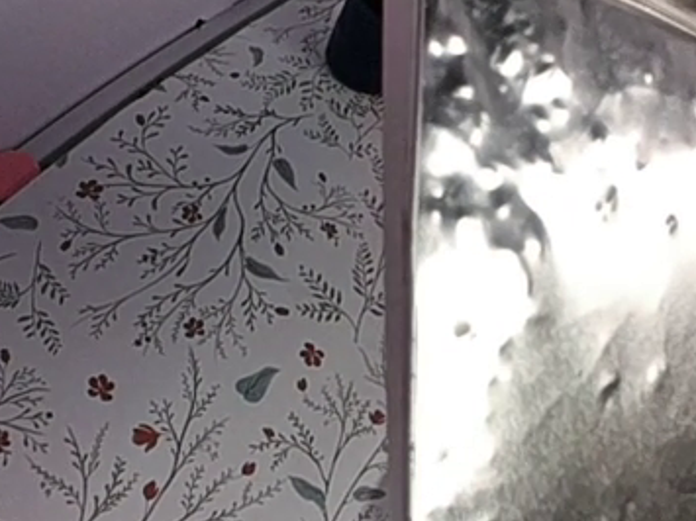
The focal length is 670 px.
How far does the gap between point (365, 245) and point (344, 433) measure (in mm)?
155

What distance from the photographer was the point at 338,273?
492mm

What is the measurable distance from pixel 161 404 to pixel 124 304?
71mm

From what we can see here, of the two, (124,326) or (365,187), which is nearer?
(124,326)

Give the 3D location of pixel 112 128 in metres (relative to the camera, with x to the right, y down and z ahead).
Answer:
(-0.180, -0.099, 0.483)

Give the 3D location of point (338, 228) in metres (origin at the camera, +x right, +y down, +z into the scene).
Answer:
(-0.008, -0.025, 0.514)

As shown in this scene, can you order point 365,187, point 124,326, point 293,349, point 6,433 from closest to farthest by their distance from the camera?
point 6,433 → point 124,326 → point 293,349 → point 365,187

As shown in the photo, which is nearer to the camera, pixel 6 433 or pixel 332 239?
pixel 6 433

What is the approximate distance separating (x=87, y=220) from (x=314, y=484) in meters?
0.231

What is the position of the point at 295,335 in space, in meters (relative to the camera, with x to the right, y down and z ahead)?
(-0.036, 0.051, 0.451)

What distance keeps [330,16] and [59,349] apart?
17.27 inches

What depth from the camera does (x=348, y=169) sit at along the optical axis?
0.551 metres

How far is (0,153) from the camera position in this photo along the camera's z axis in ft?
1.434

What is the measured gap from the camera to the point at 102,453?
360mm

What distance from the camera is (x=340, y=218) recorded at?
20.52 inches

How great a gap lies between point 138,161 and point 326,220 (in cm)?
15.0

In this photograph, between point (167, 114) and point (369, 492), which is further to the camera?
point (167, 114)

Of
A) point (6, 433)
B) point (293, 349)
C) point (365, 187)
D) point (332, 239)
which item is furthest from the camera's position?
point (365, 187)

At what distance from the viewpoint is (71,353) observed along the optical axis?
385 mm

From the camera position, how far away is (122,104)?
0.500 meters

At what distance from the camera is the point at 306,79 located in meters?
0.592

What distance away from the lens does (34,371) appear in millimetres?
368

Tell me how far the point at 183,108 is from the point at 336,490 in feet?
1.034
